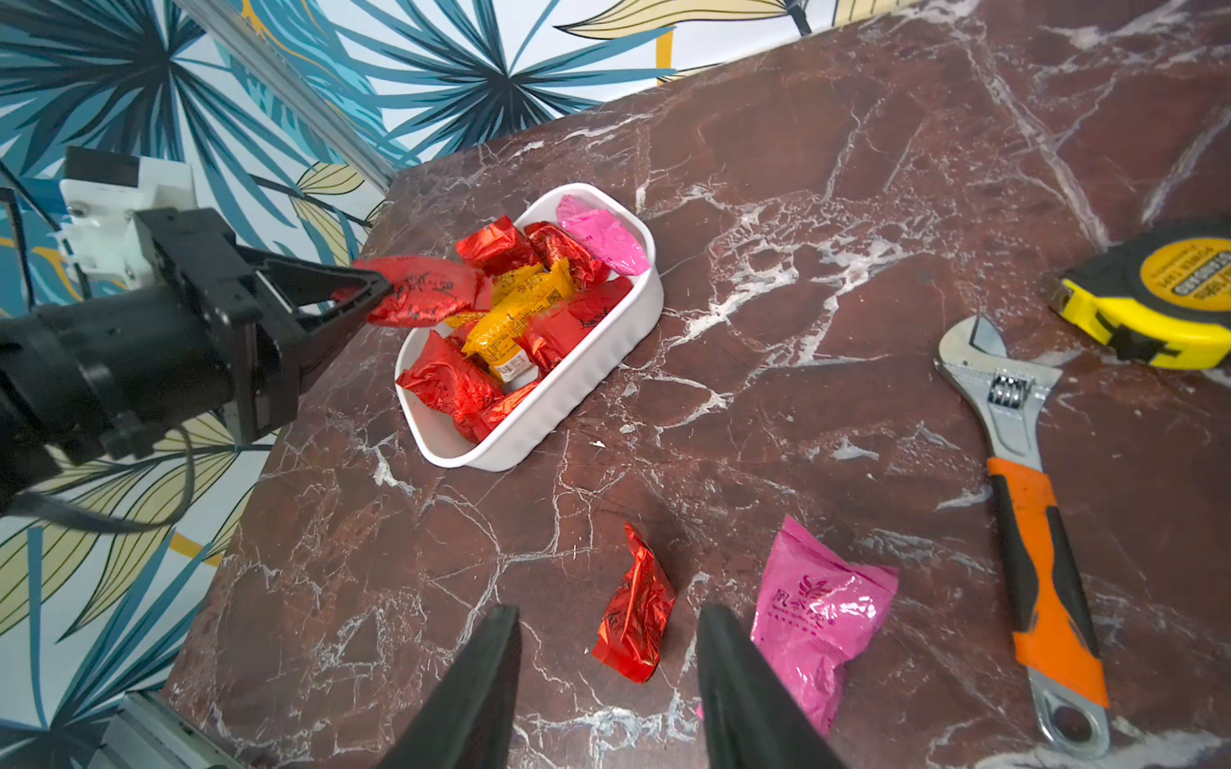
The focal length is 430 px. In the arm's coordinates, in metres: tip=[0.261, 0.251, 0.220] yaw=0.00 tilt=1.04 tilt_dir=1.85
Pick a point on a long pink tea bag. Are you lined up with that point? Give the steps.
Long pink tea bag: at (822, 602)
Spot straight below the gripper: (752, 639)
Gap right in the image ≈ 0.043 m
Gap up in the image ≈ 0.015 m
Image right, in the arm's axes = (cos(yaw), sin(yaw)) = (cos(0.00), sin(0.00)) = (1.000, 0.000)
Image up, in the arm's axes = (-sin(yaw), cos(yaw)) = (0.000, 1.000)
Move = gap right * image right + gap up * image up = 0.043 * (1.000, 0.000) + 0.015 * (0.000, 1.000) = (0.043, 0.015) m
Target = tip + move = (0.261, 0.251) + (0.043, 0.015) = (0.304, 0.266) m
Distance to move = sqrt(0.043^2 + 0.015^2) = 0.046 m
Lined up (within 0.02 m)? 0.046 >= 0.02, so no
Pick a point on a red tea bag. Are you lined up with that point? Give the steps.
Red tea bag: at (638, 610)
Spot straight below the gripper: (752, 639)
Gap right in the image ≈ -0.060 m
Gap up in the image ≈ 0.014 m
Image right, in the arm's axes = (cos(yaw), sin(yaw)) = (cos(0.00), sin(0.00)) = (1.000, 0.000)
Image up, in the arm's axes = (-sin(yaw), cos(yaw)) = (0.000, 1.000)
Move = gap right * image right + gap up * image up = -0.060 * (1.000, 0.000) + 0.014 * (0.000, 1.000) = (-0.060, 0.014) m
Target = tip + move = (0.261, 0.251) + (-0.060, 0.014) = (0.201, 0.265) m
Distance to move = sqrt((-0.060)^2 + 0.014^2) = 0.062 m
Lined up (within 0.02 m)? 0.062 >= 0.02, so no
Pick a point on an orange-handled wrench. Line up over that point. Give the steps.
Orange-handled wrench: at (1006, 386)
Spot straight below the gripper: (752, 639)
Gap right in the image ≈ 0.160 m
Gap up in the image ≈ 0.118 m
Image right, in the arm's axes = (cos(yaw), sin(yaw)) = (cos(0.00), sin(0.00)) = (1.000, 0.000)
Image up, in the arm's axes = (-sin(yaw), cos(yaw)) = (0.000, 1.000)
Move = gap right * image right + gap up * image up = 0.160 * (1.000, 0.000) + 0.118 * (0.000, 1.000) = (0.160, 0.118) m
Target = tip + move = (0.261, 0.251) + (0.160, 0.118) = (0.421, 0.369) m
Distance to move = sqrt(0.160^2 + 0.118^2) = 0.199 m
Lined up already (within 0.02 m)? 0.199 >= 0.02, so no
